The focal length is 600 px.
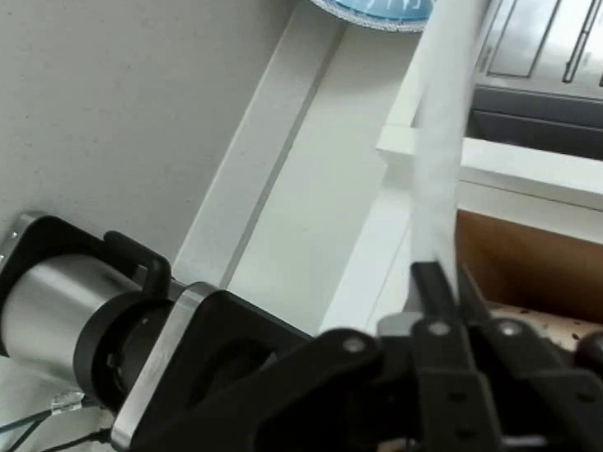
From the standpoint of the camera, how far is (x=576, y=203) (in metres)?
0.335

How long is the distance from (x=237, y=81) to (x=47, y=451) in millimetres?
603

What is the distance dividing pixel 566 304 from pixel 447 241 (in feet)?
1.204

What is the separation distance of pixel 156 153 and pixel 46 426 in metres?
0.398

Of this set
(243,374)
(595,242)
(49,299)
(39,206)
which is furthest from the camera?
(39,206)

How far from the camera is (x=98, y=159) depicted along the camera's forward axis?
0.801 meters

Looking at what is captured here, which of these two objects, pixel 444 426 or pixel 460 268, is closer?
pixel 444 426

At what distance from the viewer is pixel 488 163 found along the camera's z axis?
0.352 m

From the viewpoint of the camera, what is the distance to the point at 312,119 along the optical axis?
948mm

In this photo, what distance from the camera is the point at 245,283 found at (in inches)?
35.21

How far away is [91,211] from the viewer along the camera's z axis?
0.812 metres

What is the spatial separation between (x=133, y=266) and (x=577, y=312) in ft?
1.656

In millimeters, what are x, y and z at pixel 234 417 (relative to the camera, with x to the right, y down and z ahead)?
(-11, 31, 99)

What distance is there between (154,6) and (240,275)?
1.274 ft

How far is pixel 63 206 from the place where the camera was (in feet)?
2.556

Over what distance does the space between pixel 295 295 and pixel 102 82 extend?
1.232 feet

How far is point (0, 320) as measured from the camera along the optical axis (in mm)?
706

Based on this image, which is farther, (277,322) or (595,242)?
(277,322)

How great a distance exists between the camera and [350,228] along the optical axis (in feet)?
2.758

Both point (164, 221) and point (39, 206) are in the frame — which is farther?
point (164, 221)

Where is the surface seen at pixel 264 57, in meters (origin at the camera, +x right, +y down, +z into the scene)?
(-0.060, -0.275, 0.994)

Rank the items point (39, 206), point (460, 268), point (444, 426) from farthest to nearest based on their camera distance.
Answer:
point (39, 206), point (460, 268), point (444, 426)

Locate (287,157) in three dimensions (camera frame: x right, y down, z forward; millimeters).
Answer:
(-20, -106, 945)
